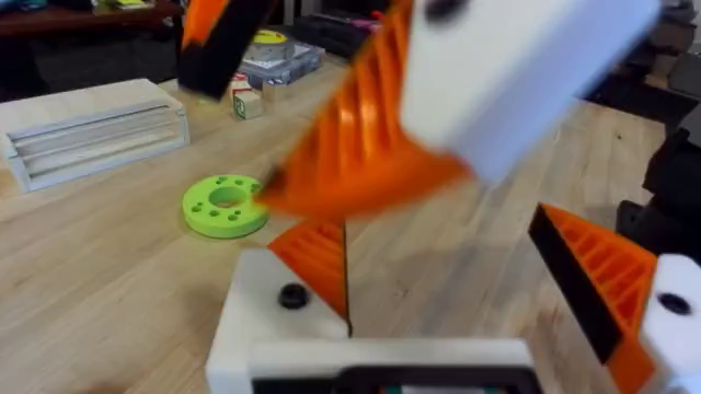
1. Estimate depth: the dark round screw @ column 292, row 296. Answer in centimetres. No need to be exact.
13 cm
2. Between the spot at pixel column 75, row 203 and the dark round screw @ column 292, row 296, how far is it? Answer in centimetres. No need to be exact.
39 cm
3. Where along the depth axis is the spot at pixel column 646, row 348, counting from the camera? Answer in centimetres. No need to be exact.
13 cm
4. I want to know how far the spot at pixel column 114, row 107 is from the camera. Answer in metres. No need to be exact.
0.47 m
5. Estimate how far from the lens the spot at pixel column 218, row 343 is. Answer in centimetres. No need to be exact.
12 cm
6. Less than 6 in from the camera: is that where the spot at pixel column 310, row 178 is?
yes
